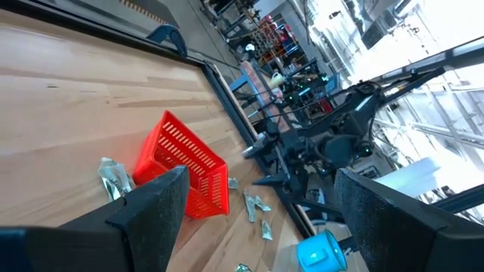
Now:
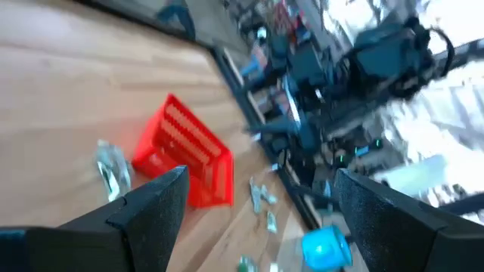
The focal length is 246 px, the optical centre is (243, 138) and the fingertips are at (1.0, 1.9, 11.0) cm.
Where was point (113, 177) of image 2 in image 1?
[117, 191]
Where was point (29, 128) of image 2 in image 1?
[38, 148]
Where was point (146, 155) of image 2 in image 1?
[145, 168]
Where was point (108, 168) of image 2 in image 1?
[112, 182]
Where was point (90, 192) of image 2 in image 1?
[95, 205]
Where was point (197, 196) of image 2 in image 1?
[194, 206]
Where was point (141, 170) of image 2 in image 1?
[141, 183]
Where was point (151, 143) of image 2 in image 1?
[150, 157]
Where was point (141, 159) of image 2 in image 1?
[141, 172]
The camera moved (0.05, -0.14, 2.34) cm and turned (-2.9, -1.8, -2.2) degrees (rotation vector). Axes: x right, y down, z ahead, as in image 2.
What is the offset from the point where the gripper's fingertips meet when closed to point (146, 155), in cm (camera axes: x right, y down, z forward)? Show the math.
Same point in image 1: (145, 168)
Lens distortion: small
Without the rotation = (145, 168) rotated by (2.9, 1.8, 2.2) degrees = (153, 152)
Shift in x = 153 - 146 = 7 px, too small to triangulate
Depth by eye ≈ 27.9 cm
Right of the camera = (x - centre x) * depth / focal length = (146 - 243) * 27.9 / 246 = -11.0 cm
Down from the camera = (y - centre y) * depth / focal length = (155 - 138) * 27.9 / 246 = 1.9 cm
From the fingertips = (right, down, depth) - fingertips = (-11.0, 1.9, 27.9) - (1.0, 1.9, 11.0) = (-12.0, 0.0, 16.9) cm
Between the fingers? no
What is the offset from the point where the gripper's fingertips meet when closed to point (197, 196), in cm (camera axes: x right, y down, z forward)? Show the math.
Same point in image 1: (194, 206)
Lens distortion: small
Without the rotation = (194, 206) rotated by (2.9, 1.8, 2.2) degrees = (200, 191)
Shift in y = 191 - 196 = -5 px, too small to triangulate
Depth by eye ≈ 33.3 cm
Right of the camera = (x - centre x) * depth / focal length = (197 - 243) * 33.3 / 246 = -6.2 cm
Down from the camera = (y - centre y) * depth / focal length = (196 - 138) * 33.3 / 246 = 7.9 cm
From the fingertips = (right, down, depth) - fingertips = (-6.2, 7.9, 33.3) - (1.0, 1.9, 11.0) = (-7.2, 6.0, 22.3) cm
Between the fingers? no
